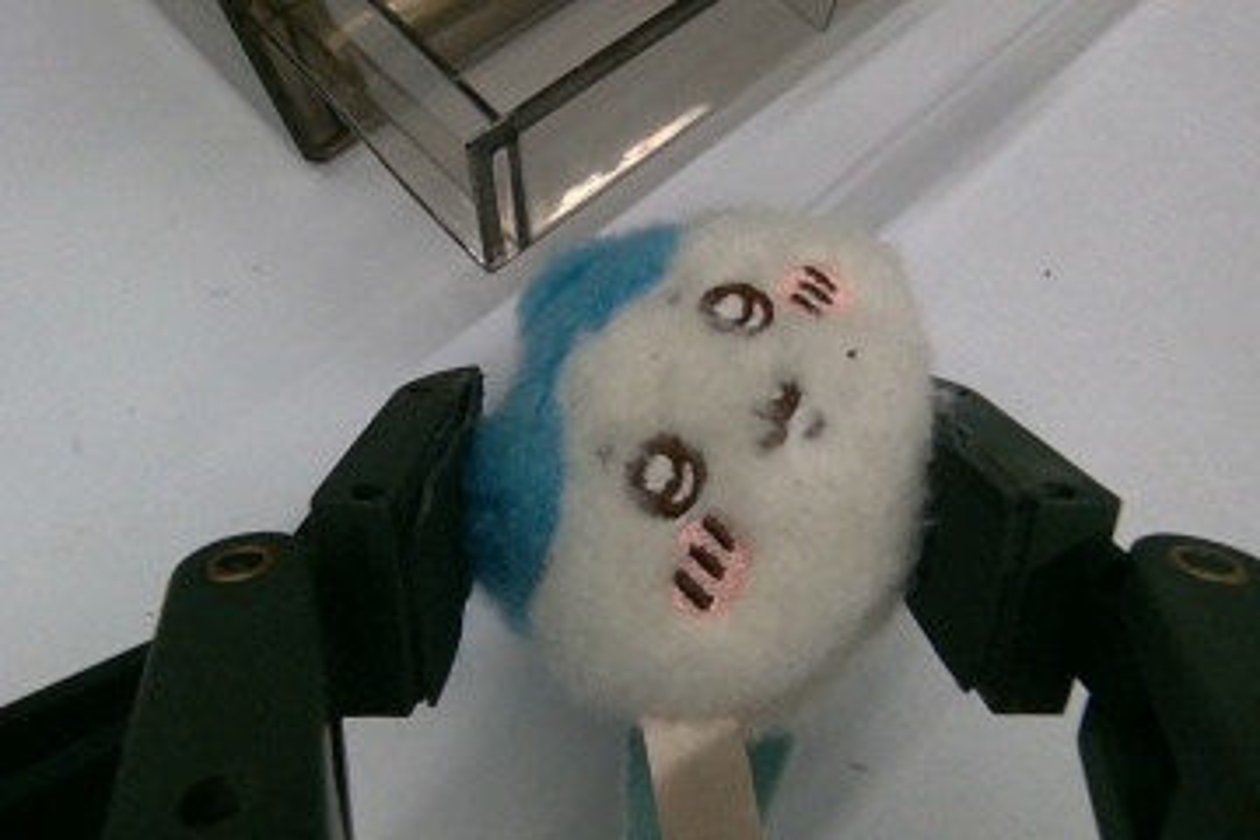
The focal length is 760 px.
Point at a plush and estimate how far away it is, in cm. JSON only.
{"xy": [712, 474], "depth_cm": 6.8}
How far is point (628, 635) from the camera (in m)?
0.068
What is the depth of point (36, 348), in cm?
15.0
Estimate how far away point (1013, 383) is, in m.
0.151
